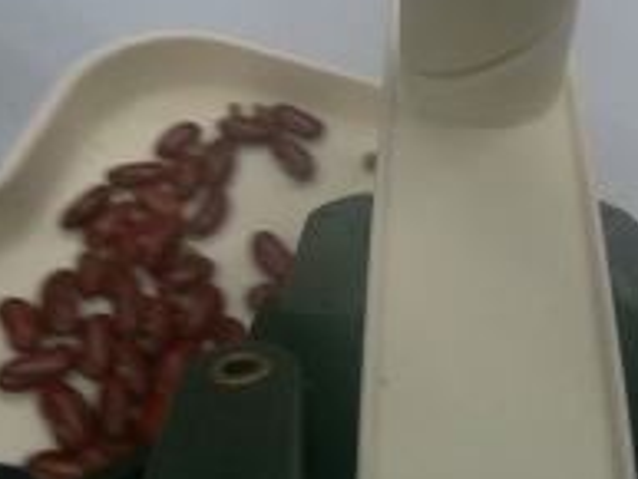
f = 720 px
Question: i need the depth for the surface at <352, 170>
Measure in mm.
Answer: 204 mm

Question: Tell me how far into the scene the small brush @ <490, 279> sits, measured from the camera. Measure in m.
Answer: 0.079 m

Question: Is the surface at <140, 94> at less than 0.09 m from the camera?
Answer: no

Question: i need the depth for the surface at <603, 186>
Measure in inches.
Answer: 8.0 in

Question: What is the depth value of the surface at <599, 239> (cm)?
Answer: 8.1 cm

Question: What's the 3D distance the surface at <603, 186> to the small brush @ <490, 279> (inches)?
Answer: 5.5 in

